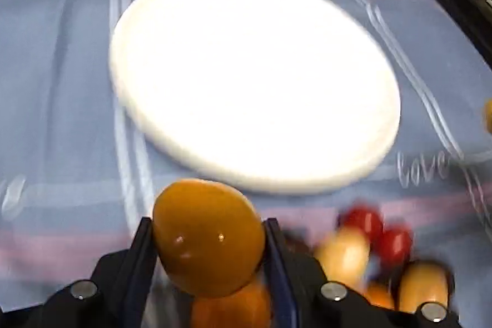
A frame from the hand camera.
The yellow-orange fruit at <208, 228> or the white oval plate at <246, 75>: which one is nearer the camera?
yellow-orange fruit
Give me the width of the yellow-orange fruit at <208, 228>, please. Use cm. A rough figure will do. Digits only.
4
